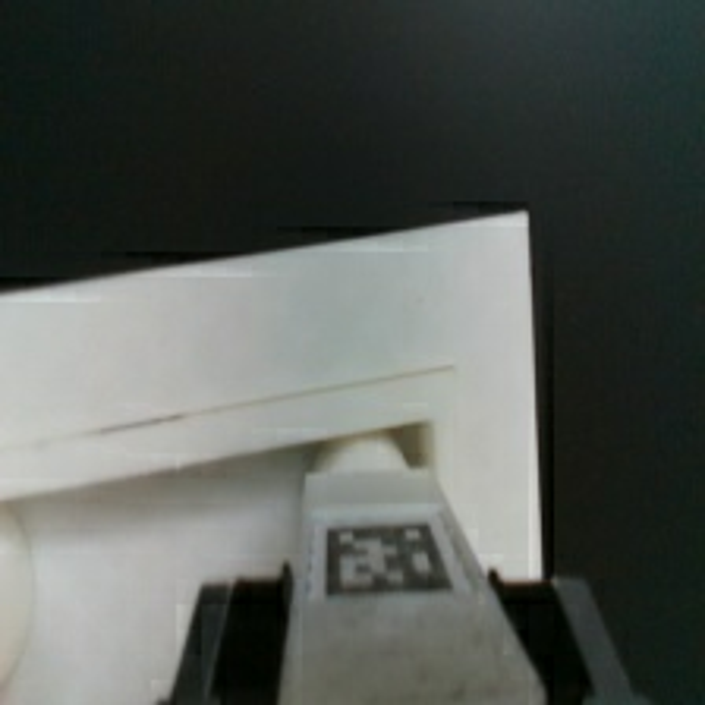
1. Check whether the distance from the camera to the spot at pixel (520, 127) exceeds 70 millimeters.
yep
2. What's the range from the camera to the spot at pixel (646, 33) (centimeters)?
15.2 centimeters, roughly.
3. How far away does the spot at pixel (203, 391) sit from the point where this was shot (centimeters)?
That's 12.2 centimeters.
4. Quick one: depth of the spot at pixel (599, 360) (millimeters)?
I'd say 157 millimeters.
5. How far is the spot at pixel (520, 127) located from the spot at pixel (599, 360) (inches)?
It comes to 1.9 inches.
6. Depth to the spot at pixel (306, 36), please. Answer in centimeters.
Approximately 14.6 centimeters.
